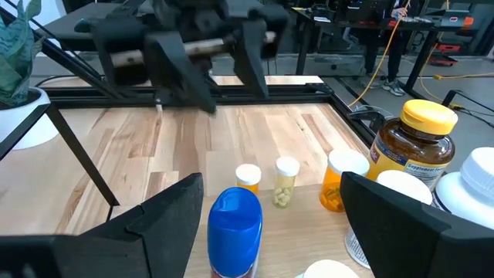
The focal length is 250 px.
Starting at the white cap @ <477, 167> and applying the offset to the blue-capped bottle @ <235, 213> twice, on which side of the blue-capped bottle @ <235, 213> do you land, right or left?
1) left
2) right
1) left

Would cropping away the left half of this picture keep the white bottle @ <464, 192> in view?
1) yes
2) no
1) yes

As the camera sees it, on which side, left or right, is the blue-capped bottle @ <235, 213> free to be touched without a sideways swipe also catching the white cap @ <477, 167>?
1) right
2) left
2) left

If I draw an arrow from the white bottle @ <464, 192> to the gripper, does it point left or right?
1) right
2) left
2) left

